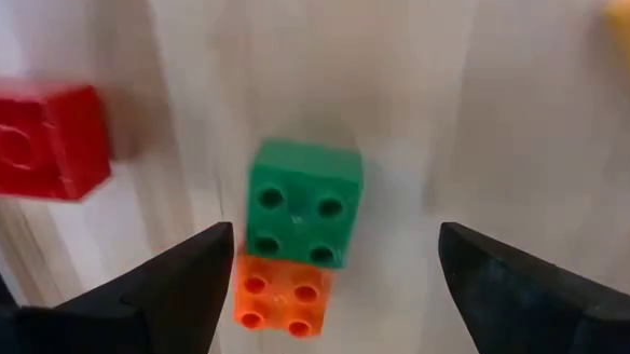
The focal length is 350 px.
nearer jaws the green block at pixel (304, 177) vs the small yellow block at pixel (628, 12) ... The green block
gripper centering move for the orange block at pixel (283, 287) ... Left 18 millimeters, then down 14 millimeters
